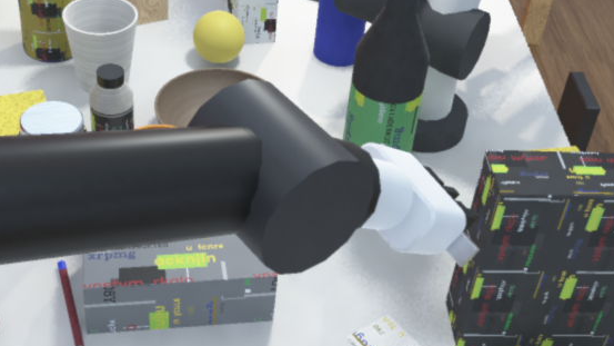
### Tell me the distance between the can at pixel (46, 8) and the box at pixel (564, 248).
Looks like 68.5 cm.

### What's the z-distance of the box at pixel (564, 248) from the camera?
Maybe 87.9 cm.

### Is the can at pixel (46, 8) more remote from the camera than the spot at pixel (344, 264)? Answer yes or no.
Yes.

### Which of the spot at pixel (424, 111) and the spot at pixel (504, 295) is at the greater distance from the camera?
The spot at pixel (424, 111), it's more distant.

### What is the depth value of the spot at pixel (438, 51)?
I'd estimate 110.0 cm.

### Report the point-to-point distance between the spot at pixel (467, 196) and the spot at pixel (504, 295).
Straight line: 23.6 cm.

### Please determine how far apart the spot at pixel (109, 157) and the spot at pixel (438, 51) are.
The distance is about 71.2 cm.

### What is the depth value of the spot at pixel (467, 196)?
113.4 cm or so.

